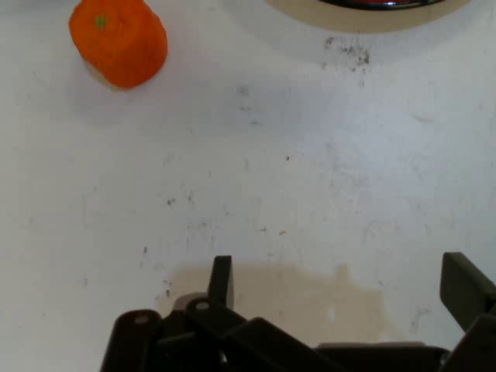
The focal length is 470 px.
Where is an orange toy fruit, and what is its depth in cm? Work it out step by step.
Location: (118, 40)
Edges: (74, 44), (167, 44)
Span in pixels = 167 - 74 = 93 px
Physical span: about 6.5 cm
Depth = focal length * physical span / span in pixels = 470 * 6.5 / 93 = 32.8 cm
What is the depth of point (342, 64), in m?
0.345
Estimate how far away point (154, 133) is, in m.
0.362
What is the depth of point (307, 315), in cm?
34.4
